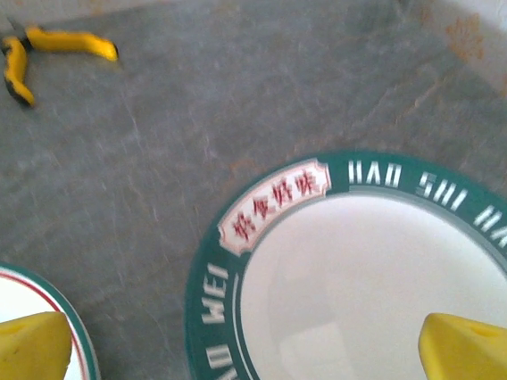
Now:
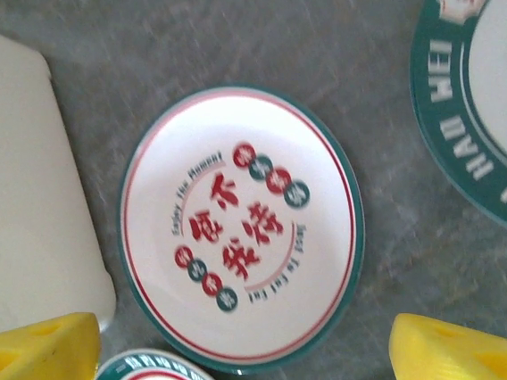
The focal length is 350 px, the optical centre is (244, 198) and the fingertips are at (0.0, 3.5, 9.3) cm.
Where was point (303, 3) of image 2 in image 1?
[113, 205]
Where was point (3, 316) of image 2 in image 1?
out of view
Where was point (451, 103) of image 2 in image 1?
[221, 329]
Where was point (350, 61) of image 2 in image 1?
[141, 268]
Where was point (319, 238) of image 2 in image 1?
out of view
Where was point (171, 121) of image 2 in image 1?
out of view
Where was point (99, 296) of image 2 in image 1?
out of view
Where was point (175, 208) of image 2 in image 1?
out of view
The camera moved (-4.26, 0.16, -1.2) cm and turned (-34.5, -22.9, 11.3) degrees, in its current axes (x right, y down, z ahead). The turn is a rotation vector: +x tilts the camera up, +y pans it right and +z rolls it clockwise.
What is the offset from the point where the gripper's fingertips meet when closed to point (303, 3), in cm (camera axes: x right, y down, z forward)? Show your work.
In image 1: (113, 205)
Lens distortion: small
Corrected for the turn = (113, 205) rotated by (34.5, 22.9, -11.3) degrees = (234, -10)
Parallax in x = 234 - 303 = -69 px
Pixels from centre = 234 - 244 = -10 px
Depth = (focal length · move right - pixels from centre · move ahead) / parallax = (350 · (-4.26) - (-10) · (-1.2)) / (-69) = (-1491 - 12) / (-69) = -1503 / (-69) = 21.8 cm
Right of the camera ≈ 3.7 cm
Down from the camera ≈ -12.4 cm
From the fingertips = (right, down, depth) - fingertips = (3.7, -12.4, 21.8) - (0.0, 3.5, 9.3) = (3.7, -15.9, 12.5) cm
Would the fingertips close on that exact spot? no
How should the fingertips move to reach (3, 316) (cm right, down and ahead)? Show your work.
In image 1: out of view, so can't triangulate
Estimated depth ≈ 21.0 cm
Right of the camera ≈ -14.7 cm
Down from the camera ≈ 7.2 cm
From the fingertips = (right, down, depth) - fingertips = (-14.7, 7.2, 21.0) - (0.0, 3.5, 9.3) = (-14.7, 3.7, 11.7) cm
Would the fingertips close on that exact spot? no
